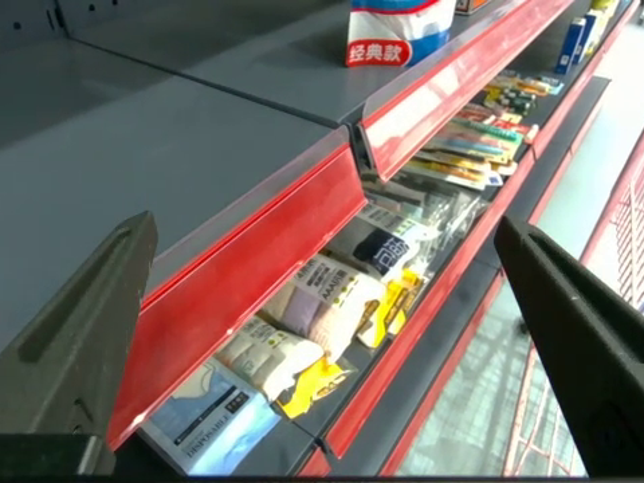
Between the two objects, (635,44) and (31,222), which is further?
(635,44)

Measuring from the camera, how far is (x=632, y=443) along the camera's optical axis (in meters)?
0.08

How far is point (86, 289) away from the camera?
9.4cm

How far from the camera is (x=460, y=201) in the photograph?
0.82 meters

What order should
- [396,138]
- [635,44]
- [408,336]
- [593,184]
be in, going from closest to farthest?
[396,138] < [408,336] < [593,184] < [635,44]

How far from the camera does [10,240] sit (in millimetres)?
188

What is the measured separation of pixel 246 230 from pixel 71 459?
0.478 feet

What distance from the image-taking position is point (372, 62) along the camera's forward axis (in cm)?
32.1

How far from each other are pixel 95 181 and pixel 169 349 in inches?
3.99

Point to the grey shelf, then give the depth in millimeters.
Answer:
[136, 121], 269 millimeters

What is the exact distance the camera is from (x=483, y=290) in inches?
48.70

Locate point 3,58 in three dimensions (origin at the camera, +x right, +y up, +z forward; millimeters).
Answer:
(-266, 153, 353)

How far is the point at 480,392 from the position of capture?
3.780ft

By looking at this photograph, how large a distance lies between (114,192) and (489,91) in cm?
124.3

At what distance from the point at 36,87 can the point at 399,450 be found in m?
0.91

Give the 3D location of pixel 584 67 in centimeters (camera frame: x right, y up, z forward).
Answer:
(78.9, 52.4, 138.7)

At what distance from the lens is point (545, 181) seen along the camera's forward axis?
1525mm

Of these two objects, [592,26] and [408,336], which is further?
[592,26]
